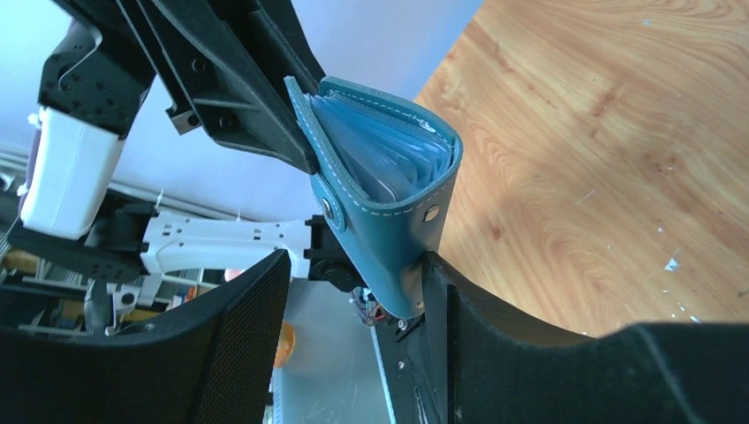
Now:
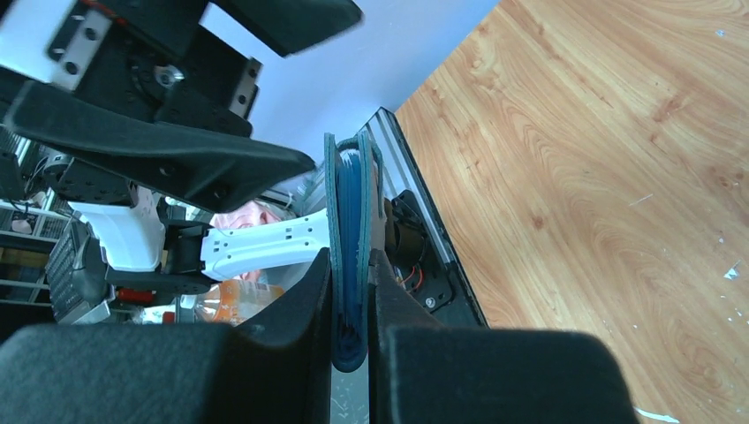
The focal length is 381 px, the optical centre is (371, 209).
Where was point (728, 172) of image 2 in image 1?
[662, 157]
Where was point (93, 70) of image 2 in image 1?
moved
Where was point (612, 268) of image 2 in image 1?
[562, 272]
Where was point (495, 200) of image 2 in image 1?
[461, 216]
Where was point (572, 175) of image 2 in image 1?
[525, 181]
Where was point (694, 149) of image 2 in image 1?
[630, 138]
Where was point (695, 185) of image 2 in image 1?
[633, 175]
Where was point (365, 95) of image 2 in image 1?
hidden
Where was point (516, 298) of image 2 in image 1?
hidden
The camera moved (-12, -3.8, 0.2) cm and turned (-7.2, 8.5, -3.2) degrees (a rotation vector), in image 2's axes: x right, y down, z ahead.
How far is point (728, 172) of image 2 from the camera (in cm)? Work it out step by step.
In image 1: (662, 157)
Lens distortion: small
With the camera's turn undone = (662, 157) rotated by (7.2, -8.5, 3.2) degrees = (589, 128)
Disparity in x = 589 − 728 = -139 px
Pixels from centre = 589 − 371 = 218 px
Depth = (focal length × move right − pixels from centre × move ahead) ÷ disparity = (381 × (-12) − 218 × 0.2) ÷ (-139) = (-4572 − 43.6) ÷ (-139) = -4615.6 ÷ (-139) = 33.2 cm
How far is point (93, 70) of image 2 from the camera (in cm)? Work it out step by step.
In image 1: it moved, so can't triangulate
Estimated depth ≈ 18.0 cm
